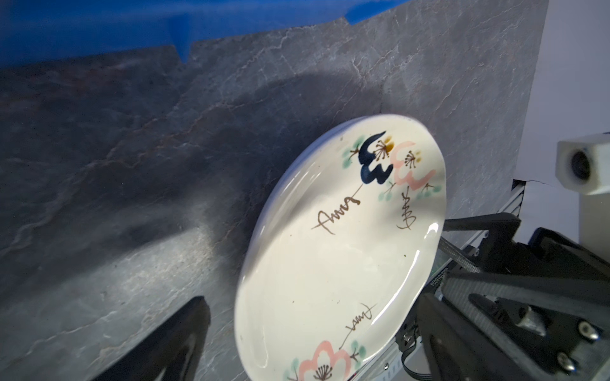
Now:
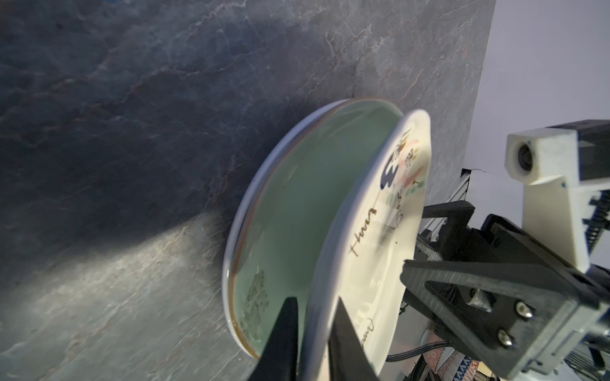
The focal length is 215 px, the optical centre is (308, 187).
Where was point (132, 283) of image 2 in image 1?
[188, 274]
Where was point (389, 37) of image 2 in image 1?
[419, 53]
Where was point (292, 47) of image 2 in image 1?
[321, 75]
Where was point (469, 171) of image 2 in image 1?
[523, 183]
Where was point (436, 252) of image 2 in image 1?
[476, 267]
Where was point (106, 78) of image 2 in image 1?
[178, 116]
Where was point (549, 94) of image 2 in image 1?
out of view
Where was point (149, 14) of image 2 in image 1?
[209, 65]
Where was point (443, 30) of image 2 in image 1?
[481, 38]
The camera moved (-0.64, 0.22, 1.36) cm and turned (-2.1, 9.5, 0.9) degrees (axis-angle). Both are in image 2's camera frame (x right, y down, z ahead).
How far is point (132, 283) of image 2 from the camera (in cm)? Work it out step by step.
Same point in image 1: (188, 274)
Lens distortion: small
Without the rotation = (188, 274) rotated by (2.1, -9.5, -0.9) degrees = (140, 277)
Shift in x = 140 - 132 = 8 px, too small to triangulate
Estimated depth ≈ 10.5 cm
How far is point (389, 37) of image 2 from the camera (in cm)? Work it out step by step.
Same point in image 1: (419, 53)
Lens distortion: small, but non-square pixels can throw off triangulation
Estimated depth ≈ 18.4 cm
